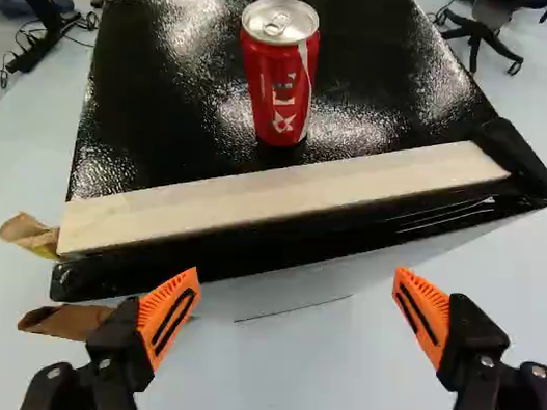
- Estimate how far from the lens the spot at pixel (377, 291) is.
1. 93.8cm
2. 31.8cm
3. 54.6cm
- 1
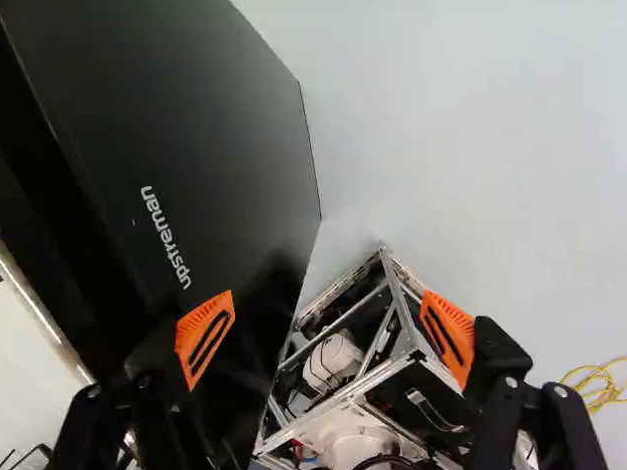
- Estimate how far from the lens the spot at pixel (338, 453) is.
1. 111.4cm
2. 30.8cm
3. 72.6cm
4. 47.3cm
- 4
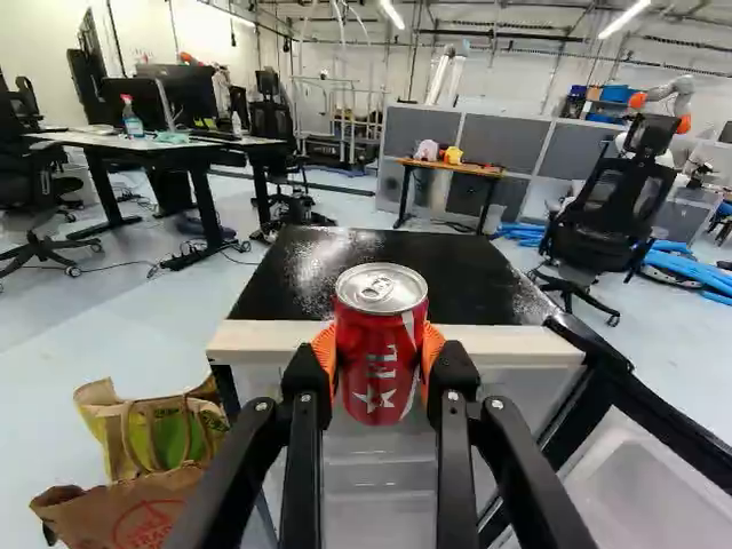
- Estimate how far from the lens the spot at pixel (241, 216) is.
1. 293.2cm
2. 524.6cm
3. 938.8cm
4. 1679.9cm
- 1
